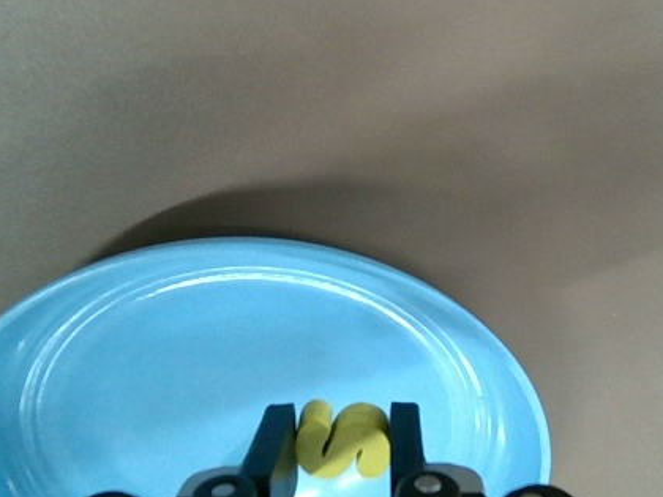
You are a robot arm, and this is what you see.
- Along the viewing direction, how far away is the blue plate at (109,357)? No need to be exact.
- 204 mm
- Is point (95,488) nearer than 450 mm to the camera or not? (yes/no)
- yes
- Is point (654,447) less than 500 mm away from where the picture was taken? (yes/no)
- yes
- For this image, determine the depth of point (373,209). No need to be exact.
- 182 mm
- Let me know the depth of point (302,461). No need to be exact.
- 154 mm
